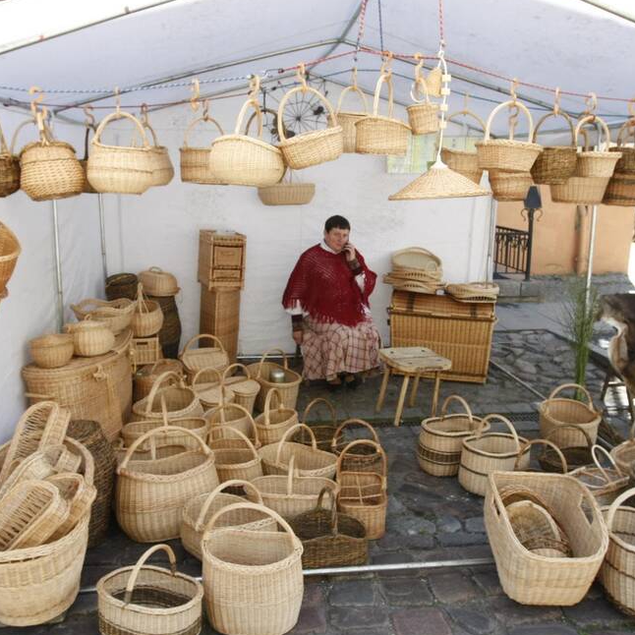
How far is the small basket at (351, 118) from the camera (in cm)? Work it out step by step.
Edges: (353, 84), (347, 153)
Physical span ≈ 37.2 cm
Span in pixels = sqrt((353 - 347)^2 + (153 - 84)^2) = 69 px
Focal length ≈ 660 px
Depth = focal length * physical span / span in pixels = 660 * 37.2 / 69 = 355.8 cm
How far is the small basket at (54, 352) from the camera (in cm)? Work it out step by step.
Edges: (28, 350), (74, 350)
Physical span ≈ 28.9 cm
Span in pixels = 74 - 28 = 46 px
Depth = focal length * physical span / span in pixels = 660 * 28.9 / 46 = 414.7 cm
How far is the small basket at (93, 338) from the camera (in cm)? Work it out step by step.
Edges: (66, 332), (113, 332)
Physical span ≈ 30.6 cm
Span in pixels = 113 - 66 = 47 px
Depth = focal length * physical span / span in pixels = 660 * 30.6 / 47 = 429.7 cm
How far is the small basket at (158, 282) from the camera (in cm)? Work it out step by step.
Edges: (138, 282), (178, 282)
Physical span ≈ 37.6 cm
Span in pixels = 178 - 138 = 40 px
Depth = focal length * physical span / span in pixels = 660 * 37.6 / 40 = 620.4 cm
